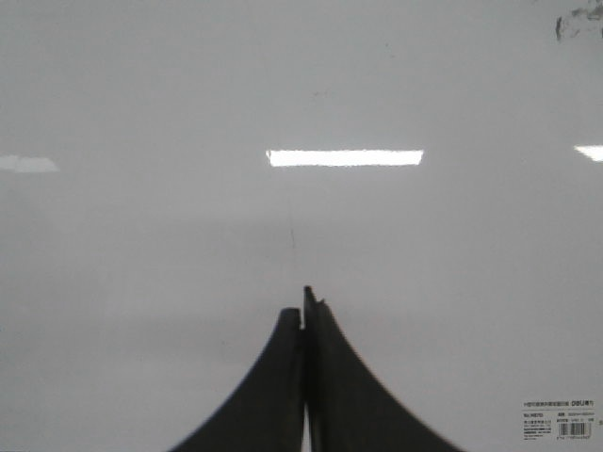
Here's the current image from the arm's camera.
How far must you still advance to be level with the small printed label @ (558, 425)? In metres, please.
Approximately 0.145m
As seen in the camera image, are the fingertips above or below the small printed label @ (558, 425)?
Above
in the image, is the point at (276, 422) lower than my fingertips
Yes
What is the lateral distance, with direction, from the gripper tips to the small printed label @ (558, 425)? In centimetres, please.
16.8cm right
